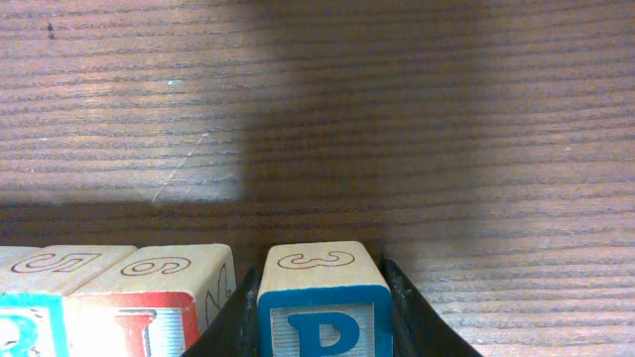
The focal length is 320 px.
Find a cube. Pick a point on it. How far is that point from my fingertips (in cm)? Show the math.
Where the fingertips would meet: pixel (313, 295), depth ≈ 9.5 cm
Cube: pixel (324, 292), depth ≈ 7.2 cm
Forward = object depth - fingertip depth = 7.2 - 9.5 = -2.3 cm
Right of the fingertips ≈ 0.3 cm
Down from the fingertips ≈ -0.9 cm
Straight-line distance = √(forward² + right² + down²) = √((-2.3)² + 0.3² + (-0.9)²) = 2.5 cm
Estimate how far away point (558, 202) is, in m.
0.096
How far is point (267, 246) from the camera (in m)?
0.100
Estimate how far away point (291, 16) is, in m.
0.090
